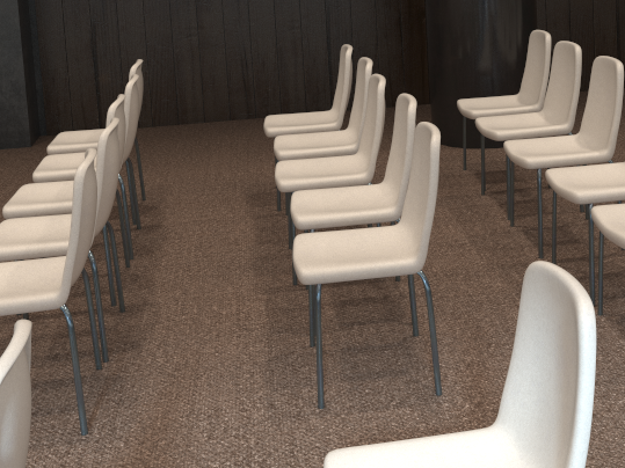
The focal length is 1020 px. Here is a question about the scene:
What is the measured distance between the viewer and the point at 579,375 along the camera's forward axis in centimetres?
206

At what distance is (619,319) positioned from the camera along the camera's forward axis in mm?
4198

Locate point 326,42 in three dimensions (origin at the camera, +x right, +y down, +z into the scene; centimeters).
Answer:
(11, -160, 847)

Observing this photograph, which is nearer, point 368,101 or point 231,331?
point 231,331

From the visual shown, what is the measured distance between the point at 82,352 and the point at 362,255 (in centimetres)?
128

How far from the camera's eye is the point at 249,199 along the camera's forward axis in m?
6.25

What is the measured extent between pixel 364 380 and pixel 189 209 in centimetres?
255

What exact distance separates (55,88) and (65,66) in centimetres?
20

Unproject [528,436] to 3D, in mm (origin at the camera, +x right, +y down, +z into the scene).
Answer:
(484, 443, 2391)

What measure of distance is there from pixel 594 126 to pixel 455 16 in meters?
2.01

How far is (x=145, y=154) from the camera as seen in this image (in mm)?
7598

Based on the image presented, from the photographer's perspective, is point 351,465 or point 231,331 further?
point 231,331

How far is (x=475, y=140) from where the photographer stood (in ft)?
23.1

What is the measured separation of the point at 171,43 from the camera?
27.4 feet

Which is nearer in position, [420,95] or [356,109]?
[356,109]

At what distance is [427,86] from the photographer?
866 cm

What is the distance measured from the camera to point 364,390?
12.5 ft

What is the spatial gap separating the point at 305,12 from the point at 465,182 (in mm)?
2781

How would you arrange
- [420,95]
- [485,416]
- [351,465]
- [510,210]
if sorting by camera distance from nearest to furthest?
[351,465] < [485,416] < [510,210] < [420,95]

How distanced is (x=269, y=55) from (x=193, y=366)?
188 inches

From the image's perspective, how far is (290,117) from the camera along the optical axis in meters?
6.21

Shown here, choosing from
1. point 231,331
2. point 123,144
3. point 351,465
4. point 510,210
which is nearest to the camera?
point 351,465

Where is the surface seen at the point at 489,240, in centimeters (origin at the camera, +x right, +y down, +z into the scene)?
(90, 3, 522)
